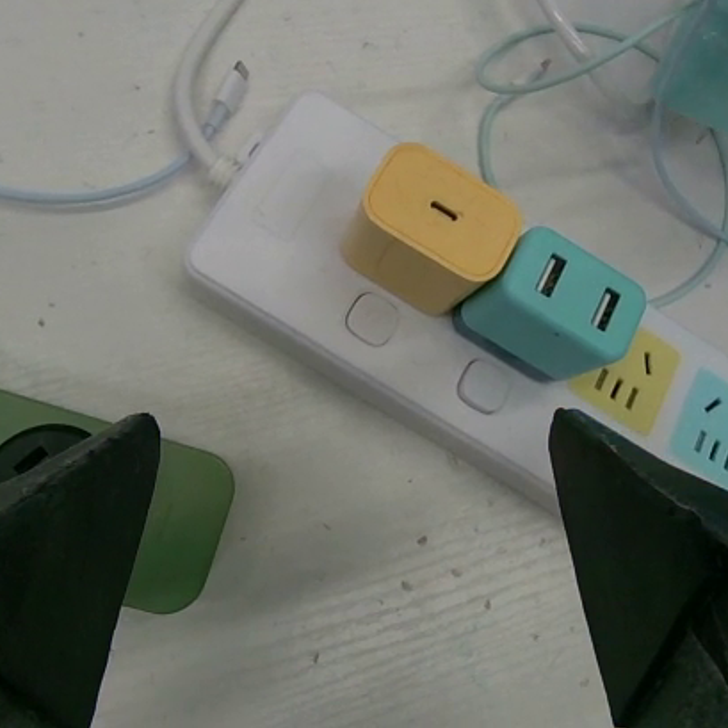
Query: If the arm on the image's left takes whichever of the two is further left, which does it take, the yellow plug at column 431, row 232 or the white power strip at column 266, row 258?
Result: the white power strip
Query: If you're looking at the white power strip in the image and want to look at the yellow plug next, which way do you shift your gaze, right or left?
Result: right
